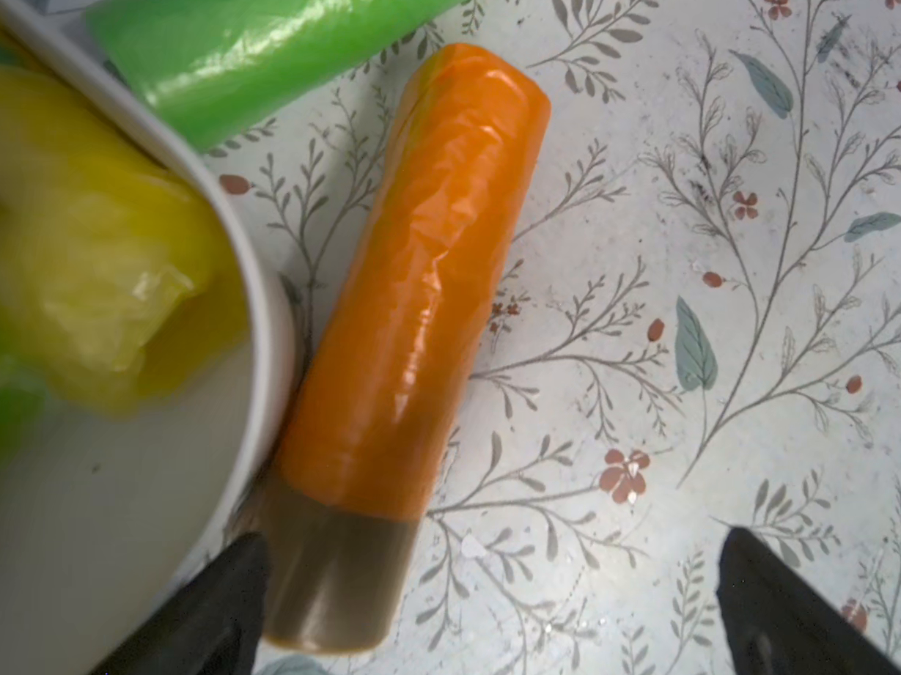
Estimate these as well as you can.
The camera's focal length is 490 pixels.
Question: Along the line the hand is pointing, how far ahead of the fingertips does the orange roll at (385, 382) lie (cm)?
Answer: 3.4

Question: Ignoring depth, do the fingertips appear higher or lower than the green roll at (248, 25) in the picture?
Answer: Lower.

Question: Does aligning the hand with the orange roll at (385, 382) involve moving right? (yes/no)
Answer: No.

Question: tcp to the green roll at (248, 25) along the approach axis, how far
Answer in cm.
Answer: 8.3

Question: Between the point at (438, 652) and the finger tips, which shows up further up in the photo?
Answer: The finger tips.

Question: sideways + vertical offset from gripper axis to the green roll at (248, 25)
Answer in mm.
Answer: left by 64, up by 85

